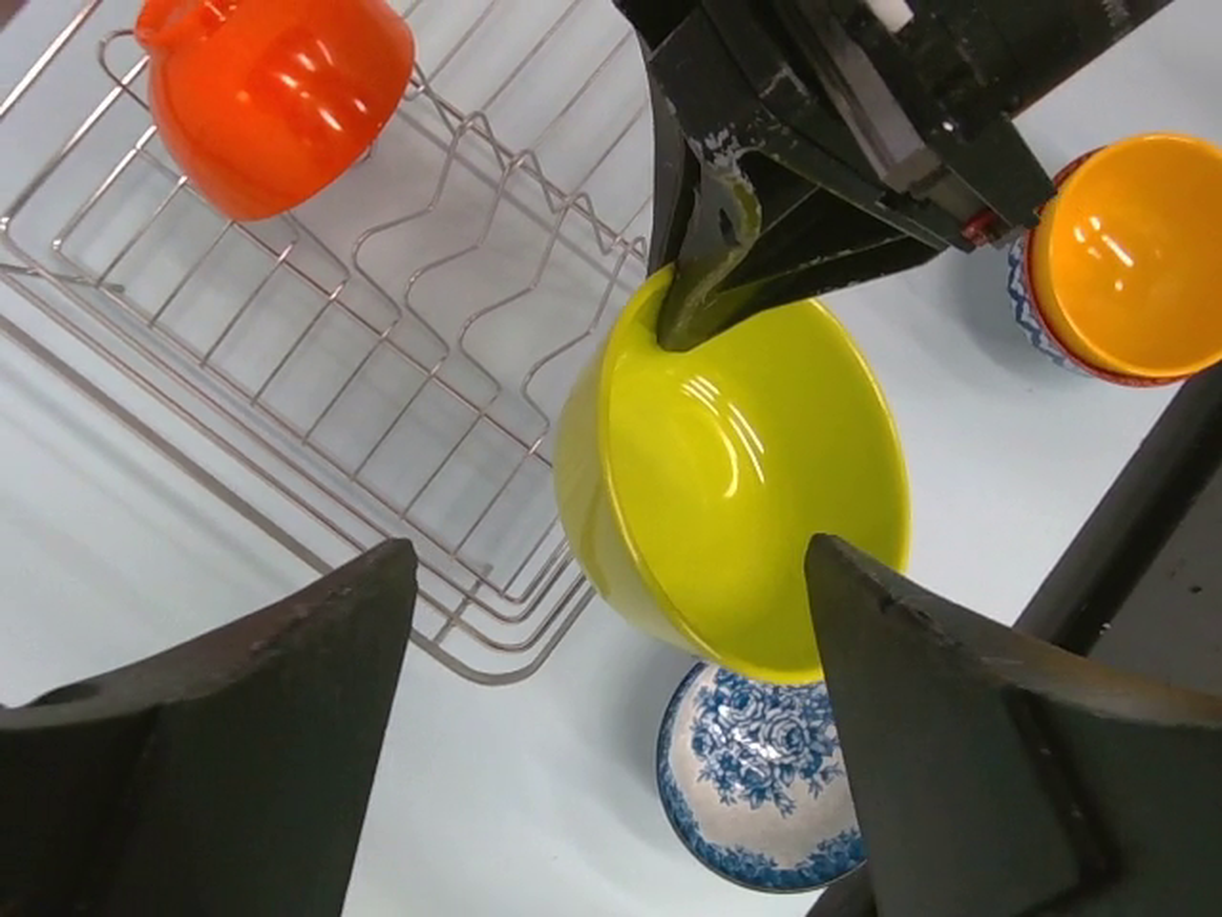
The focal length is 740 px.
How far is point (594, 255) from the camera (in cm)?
38.6
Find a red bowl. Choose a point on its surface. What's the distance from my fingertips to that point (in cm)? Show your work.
Where the fingertips would meet: pixel (615, 549), depth ≈ 14.9 cm
Red bowl: pixel (277, 88), depth ≈ 26.8 cm
Forward = object depth - fingertip depth = 26.8 - 14.9 = 11.9 cm
Right of the fingertips ≈ -12.7 cm
Down from the fingertips ≈ -15.7 cm
Straight-line distance = √(forward² + right² + down²) = √(11.9² + (-12.7)² + (-15.7)²) = 23.4 cm
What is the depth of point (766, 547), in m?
0.23
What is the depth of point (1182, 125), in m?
0.41
